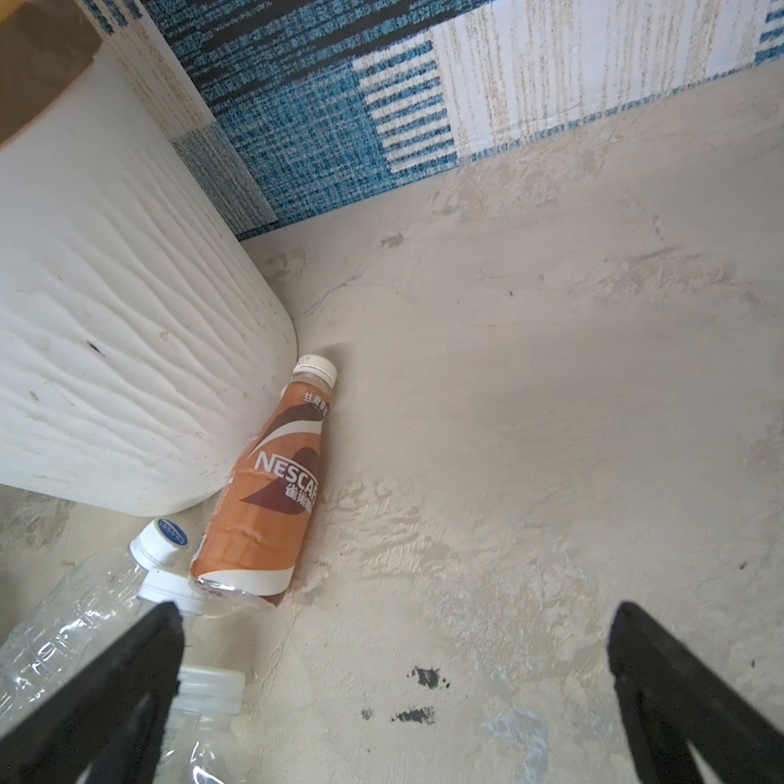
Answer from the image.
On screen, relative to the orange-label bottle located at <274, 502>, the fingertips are lower.
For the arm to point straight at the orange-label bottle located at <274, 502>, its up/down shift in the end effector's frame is 9 cm down.
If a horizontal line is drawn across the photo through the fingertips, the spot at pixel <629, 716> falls below it.
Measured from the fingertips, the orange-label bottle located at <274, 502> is 19 cm away.
